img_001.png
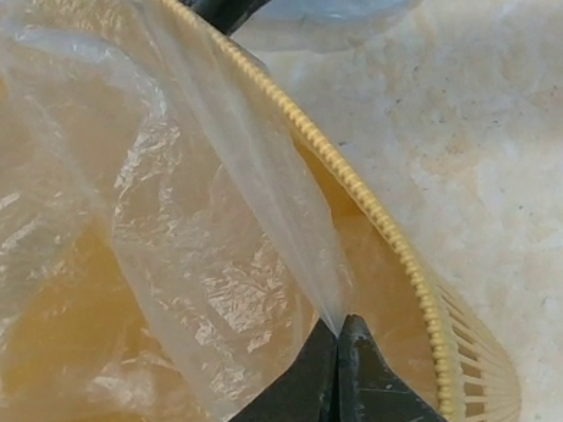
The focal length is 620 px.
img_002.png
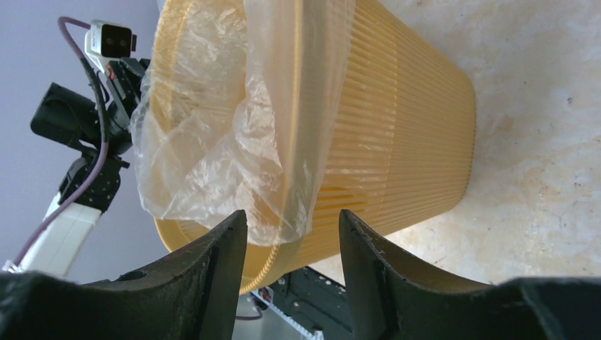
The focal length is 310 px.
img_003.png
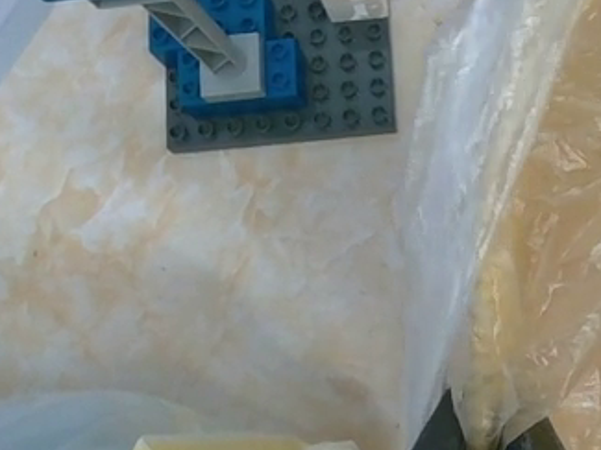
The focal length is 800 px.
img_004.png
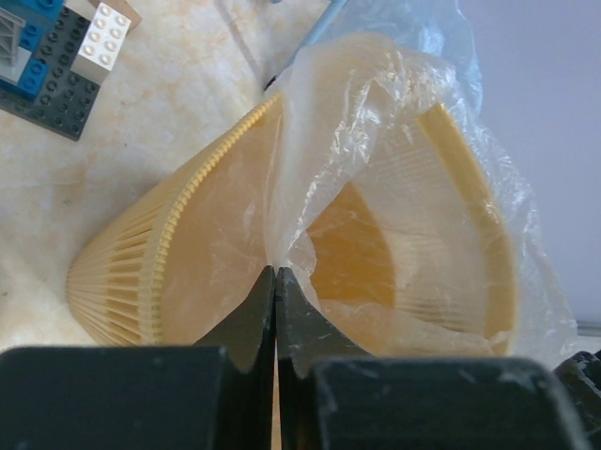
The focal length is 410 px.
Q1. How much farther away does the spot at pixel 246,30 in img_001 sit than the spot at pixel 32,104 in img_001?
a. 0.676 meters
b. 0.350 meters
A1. b

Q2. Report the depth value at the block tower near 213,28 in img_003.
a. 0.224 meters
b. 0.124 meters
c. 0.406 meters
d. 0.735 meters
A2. c

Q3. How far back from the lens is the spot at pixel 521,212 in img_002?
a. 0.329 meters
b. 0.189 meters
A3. a

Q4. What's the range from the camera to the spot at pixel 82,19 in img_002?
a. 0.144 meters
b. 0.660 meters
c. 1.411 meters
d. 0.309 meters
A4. b

